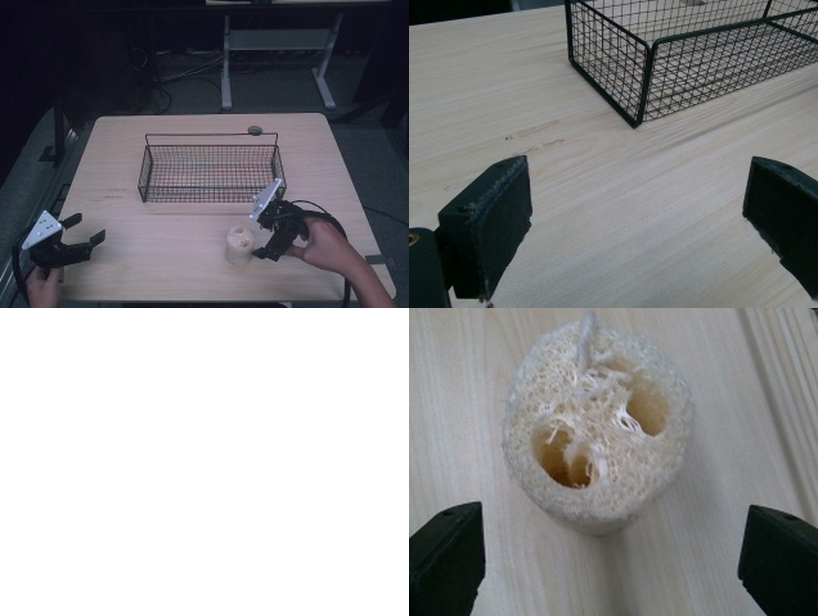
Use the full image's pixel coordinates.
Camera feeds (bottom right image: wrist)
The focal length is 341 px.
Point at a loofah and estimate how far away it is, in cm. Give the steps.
Location: (596, 426)
Edges: (530, 494), (658, 351)
Apparent size = sqrt((658 - 530)**2 + (494 - 351)**2) = 192 px
Real size ~ 5.9 cm
Distance = focal length * real size / apparent size = 341 * 5.9 / 192 = 10.5 cm
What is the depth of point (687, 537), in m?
0.176
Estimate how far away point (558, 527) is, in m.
0.181
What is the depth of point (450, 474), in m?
0.188
